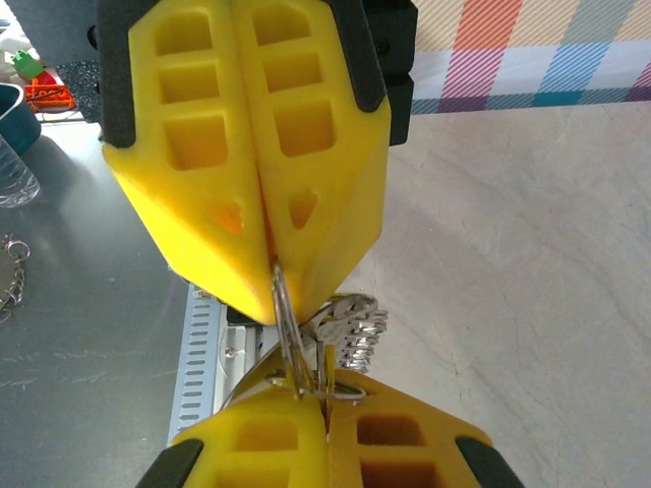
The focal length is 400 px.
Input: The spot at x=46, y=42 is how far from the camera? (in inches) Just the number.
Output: 3.8
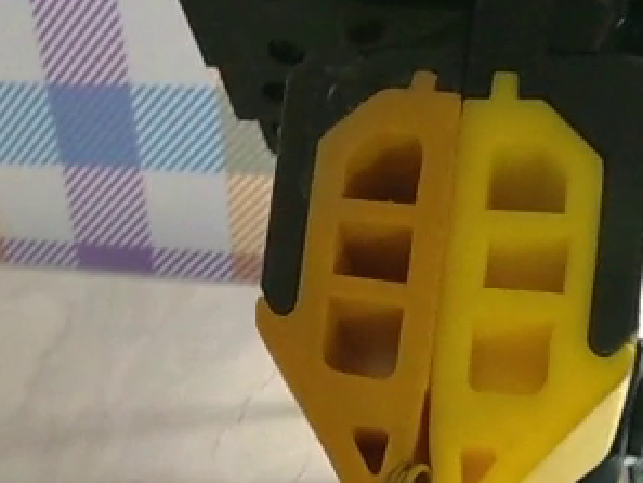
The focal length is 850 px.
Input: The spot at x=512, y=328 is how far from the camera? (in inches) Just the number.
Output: 4.3
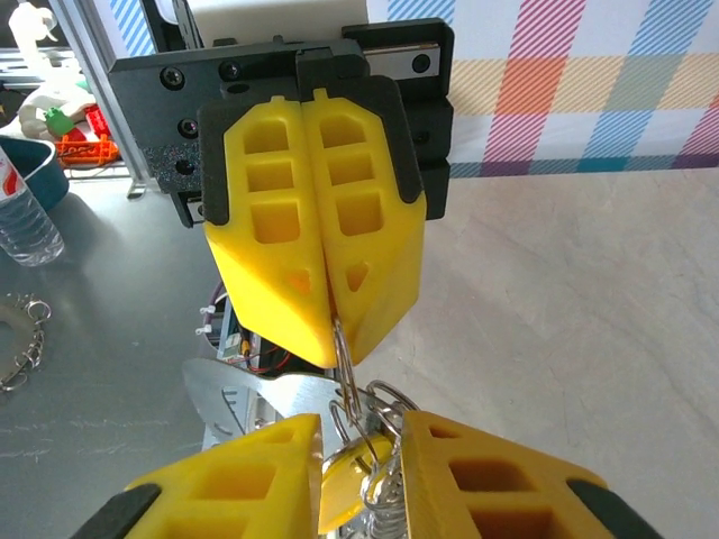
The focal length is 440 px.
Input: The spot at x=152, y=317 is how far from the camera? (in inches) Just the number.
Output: 20.7
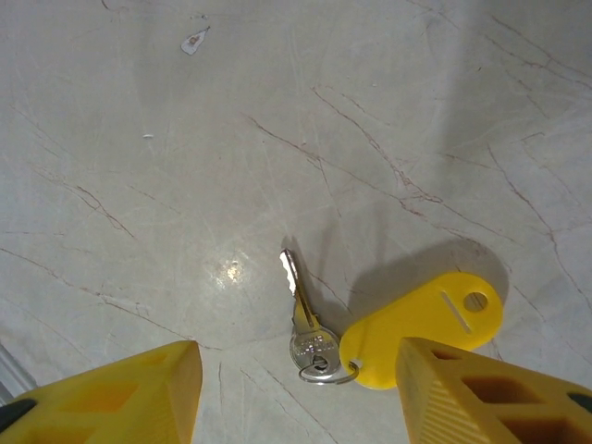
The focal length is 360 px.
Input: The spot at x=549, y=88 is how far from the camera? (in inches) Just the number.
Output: 3.5
